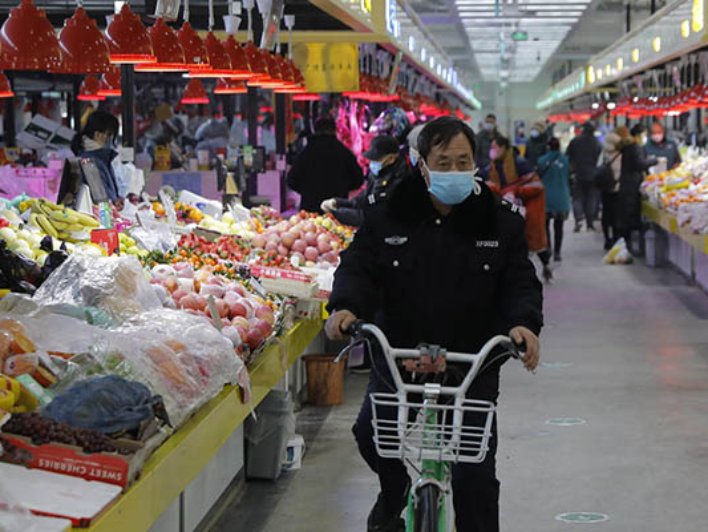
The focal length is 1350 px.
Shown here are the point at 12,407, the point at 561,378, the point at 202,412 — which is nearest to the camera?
the point at 12,407

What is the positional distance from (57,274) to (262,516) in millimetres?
1311

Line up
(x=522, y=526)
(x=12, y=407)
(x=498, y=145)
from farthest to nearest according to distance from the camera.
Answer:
(x=498, y=145) > (x=522, y=526) > (x=12, y=407)

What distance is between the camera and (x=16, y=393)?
3.80 meters

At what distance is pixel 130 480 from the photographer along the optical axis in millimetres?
3583

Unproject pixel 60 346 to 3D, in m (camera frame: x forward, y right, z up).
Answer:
(4.49, -0.95, -0.26)

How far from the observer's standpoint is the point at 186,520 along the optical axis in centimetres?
487

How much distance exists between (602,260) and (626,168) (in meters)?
1.56

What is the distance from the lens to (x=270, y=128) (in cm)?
2203

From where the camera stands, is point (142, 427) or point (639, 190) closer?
point (142, 427)

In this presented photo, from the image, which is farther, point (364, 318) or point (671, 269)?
point (671, 269)

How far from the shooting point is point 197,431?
435 centimetres

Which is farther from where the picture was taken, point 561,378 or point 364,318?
point 561,378

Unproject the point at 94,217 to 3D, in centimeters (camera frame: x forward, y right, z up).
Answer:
(783, -147, 28)

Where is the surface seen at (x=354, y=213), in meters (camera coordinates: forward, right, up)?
(9.77, 0.00, 0.38)

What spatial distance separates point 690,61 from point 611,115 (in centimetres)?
1392

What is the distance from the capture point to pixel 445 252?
13.0ft

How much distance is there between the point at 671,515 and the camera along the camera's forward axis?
5.64 m

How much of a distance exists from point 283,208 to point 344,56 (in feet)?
5.49

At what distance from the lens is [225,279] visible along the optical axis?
6644 mm

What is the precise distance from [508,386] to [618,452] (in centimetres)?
204

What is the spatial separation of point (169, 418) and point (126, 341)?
51 centimetres

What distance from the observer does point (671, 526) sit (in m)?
5.48
